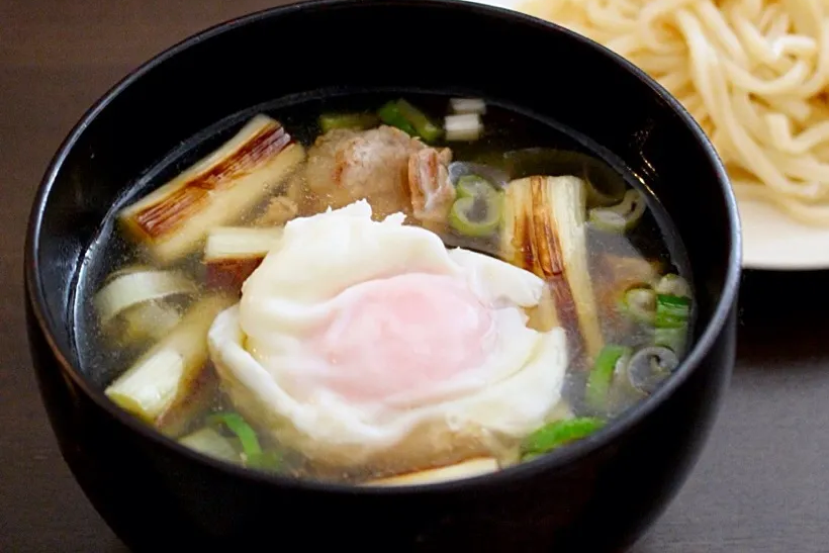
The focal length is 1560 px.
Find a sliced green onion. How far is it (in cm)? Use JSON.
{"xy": [559, 435], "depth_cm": 31.0}
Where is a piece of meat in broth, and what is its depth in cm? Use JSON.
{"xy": [378, 173], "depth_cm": 37.5}
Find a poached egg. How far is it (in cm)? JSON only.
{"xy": [387, 346], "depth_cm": 32.7}
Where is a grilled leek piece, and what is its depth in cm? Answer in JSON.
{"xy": [212, 190], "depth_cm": 36.8}
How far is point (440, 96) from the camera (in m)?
0.39
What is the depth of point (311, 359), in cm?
32.6
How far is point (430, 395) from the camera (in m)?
0.32
